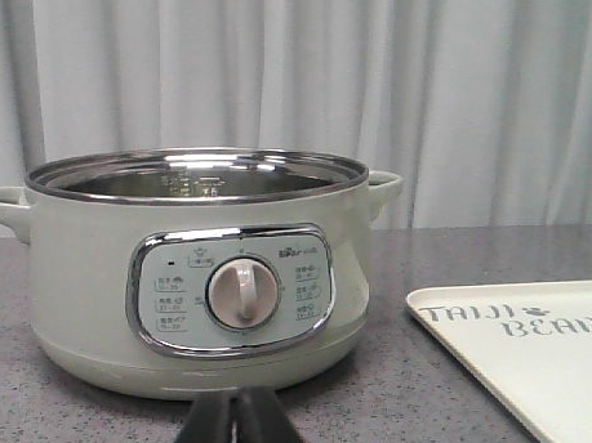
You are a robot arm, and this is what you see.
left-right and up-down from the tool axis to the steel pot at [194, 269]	left 15 millimeters, down 53 millimeters
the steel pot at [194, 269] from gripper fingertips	225 millimeters
